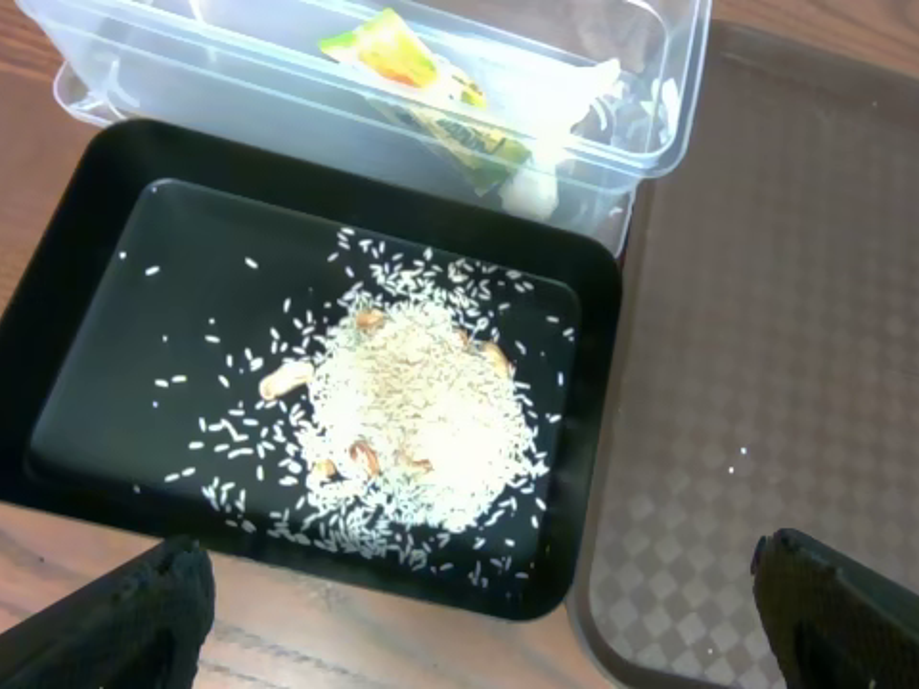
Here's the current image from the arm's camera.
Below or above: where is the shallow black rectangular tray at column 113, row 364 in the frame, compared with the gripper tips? The shallow black rectangular tray at column 113, row 364 appears above the gripper tips in the frame.
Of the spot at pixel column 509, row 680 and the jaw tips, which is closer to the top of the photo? The jaw tips are nearer the top of the photo than the spot at pixel column 509, row 680.
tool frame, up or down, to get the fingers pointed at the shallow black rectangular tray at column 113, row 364 The gripper should go down.
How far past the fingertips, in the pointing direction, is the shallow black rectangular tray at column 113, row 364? About 20.0 cm.
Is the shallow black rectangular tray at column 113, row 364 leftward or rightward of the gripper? The shallow black rectangular tray at column 113, row 364? left.
